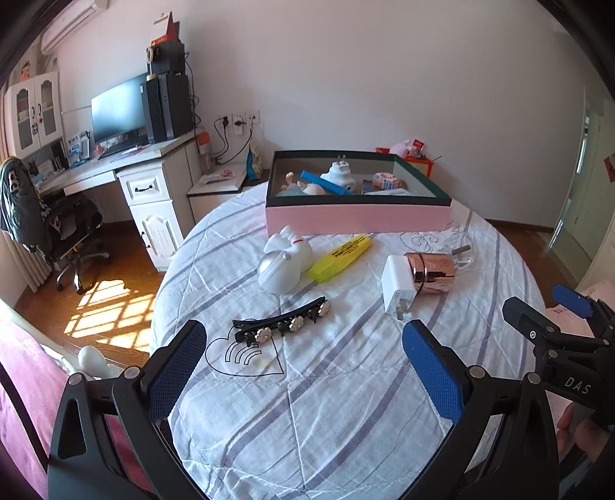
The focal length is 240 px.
**Question:** Which of the two, the surface at <185, 132> or the surface at <114, 164>, is further from the camera?
**Answer:** The surface at <185, 132>

**Question:** Which of the two, the surface at <202, 319> or the surface at <184, 168>, is further from the camera?
**Answer:** The surface at <184, 168>

**Question:** Which of the two, the surface at <222, 300> or the surface at <255, 99>, is further from the camera?
**Answer:** The surface at <255, 99>

**Question:** Where along the depth axis is the surface at <219, 293>, counting from the camera? A rough figure will do.
**Answer:** Around 239 mm

**Question:** How far off is the surface at <202, 319> from the surface at <255, 99>? A rough figure will do.
**Answer:** Around 1384 mm

